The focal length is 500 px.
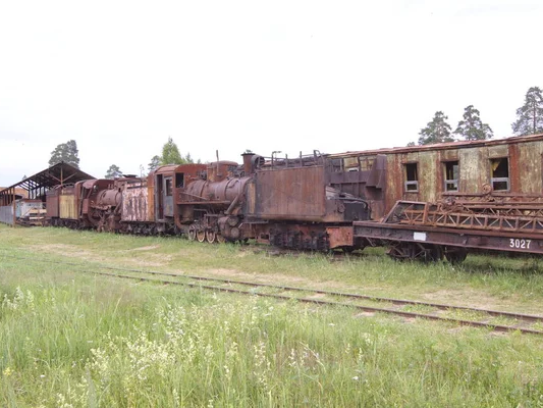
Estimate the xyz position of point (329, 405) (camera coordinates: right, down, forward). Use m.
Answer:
(0.43, 1.50, 3.68)

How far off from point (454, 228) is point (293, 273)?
4.21 meters

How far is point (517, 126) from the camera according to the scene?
42209 millimetres

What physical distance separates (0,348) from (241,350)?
2.47m

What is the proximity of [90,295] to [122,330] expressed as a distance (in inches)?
84.1

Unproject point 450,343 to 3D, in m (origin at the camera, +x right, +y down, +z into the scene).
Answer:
(2.17, 1.69, 5.97)

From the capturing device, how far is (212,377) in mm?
4093

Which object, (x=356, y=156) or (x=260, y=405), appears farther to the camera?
(x=356, y=156)

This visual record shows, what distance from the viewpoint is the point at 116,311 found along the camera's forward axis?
6337 millimetres

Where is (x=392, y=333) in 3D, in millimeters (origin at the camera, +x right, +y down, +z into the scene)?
(1578, 1677, 6424)

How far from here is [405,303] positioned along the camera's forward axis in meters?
8.73

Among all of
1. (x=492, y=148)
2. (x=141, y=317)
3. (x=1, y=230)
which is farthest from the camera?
(x=1, y=230)

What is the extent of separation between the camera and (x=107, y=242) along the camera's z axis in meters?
23.3

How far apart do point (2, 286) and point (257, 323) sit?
5092mm

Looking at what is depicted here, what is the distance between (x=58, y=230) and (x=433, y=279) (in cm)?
2747

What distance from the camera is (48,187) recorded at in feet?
145

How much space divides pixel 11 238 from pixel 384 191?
21.5 meters

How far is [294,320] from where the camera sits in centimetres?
601

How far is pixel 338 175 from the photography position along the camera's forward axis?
55.5ft

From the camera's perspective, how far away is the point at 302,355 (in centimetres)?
463

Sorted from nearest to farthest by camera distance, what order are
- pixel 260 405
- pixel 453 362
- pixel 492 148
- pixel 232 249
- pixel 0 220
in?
pixel 260 405, pixel 453 362, pixel 492 148, pixel 232 249, pixel 0 220

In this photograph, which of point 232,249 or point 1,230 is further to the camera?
point 1,230

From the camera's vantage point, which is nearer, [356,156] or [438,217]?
[438,217]
